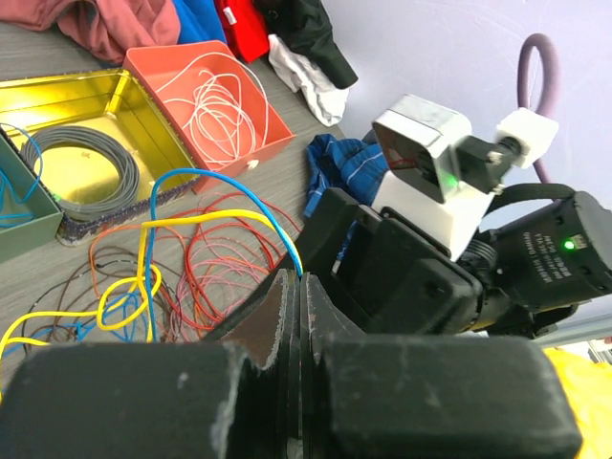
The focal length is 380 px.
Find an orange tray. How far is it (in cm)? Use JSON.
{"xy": [156, 64], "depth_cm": 53.5}
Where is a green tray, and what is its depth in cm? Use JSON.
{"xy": [17, 239], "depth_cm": 32.9}
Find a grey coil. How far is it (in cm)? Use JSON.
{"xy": [69, 136], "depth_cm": 42.6}
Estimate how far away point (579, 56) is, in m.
0.591
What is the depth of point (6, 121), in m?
0.400
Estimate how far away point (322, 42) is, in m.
0.674
